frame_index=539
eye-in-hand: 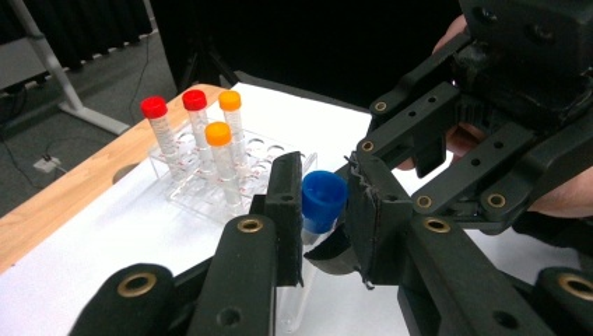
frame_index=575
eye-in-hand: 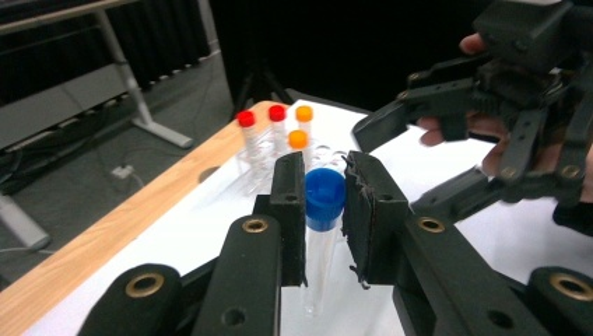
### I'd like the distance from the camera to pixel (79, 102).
148.0cm.

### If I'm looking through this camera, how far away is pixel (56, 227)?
126.0cm.

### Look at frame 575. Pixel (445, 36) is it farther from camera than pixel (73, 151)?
No.

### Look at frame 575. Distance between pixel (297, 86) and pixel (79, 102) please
107.4cm.

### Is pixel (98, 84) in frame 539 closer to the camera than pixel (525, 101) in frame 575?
No.

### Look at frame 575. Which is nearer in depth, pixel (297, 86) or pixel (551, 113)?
Pixel (551, 113).

